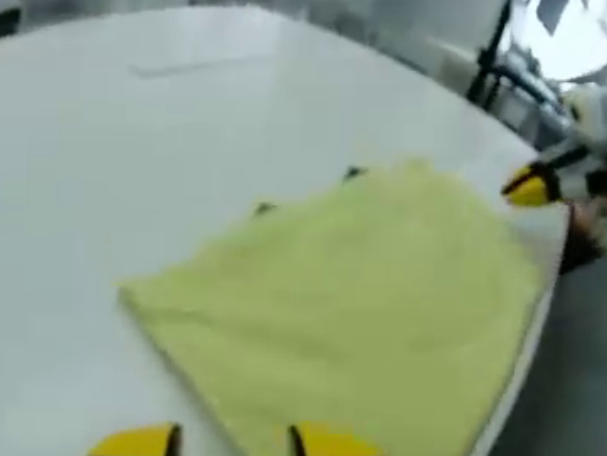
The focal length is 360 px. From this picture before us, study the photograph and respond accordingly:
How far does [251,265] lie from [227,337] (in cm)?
5.9

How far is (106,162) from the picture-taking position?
0.281m

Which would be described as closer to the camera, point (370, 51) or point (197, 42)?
point (197, 42)

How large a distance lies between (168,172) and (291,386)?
20.6 centimetres

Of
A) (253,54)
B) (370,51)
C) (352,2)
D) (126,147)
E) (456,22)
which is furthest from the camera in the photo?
(456,22)

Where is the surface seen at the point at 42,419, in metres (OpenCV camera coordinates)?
(-0.125, 0.092, 0.122)

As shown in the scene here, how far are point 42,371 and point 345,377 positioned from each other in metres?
0.170

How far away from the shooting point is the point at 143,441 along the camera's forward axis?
80 mm

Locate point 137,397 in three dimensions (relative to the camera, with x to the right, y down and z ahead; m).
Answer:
(-0.081, 0.084, 0.150)

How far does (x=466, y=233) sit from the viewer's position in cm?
34.6

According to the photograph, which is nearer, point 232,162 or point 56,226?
point 56,226

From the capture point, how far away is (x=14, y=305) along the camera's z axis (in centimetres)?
16.0

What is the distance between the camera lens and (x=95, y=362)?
6.10 inches

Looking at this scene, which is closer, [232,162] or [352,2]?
[232,162]

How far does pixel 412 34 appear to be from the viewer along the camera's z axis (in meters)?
4.185

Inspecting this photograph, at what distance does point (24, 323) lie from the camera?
0.505 ft

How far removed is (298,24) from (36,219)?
3.405 feet

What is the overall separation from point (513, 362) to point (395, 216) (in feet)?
0.548

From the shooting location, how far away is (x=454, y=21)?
147.56 inches

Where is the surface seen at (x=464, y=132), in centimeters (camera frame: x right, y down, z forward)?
(30.8, -18.4, 60.9)

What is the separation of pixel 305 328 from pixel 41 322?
159 mm

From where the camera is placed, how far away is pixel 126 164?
0.935 ft

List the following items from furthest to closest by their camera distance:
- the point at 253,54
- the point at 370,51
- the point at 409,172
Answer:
the point at 370,51 → the point at 253,54 → the point at 409,172
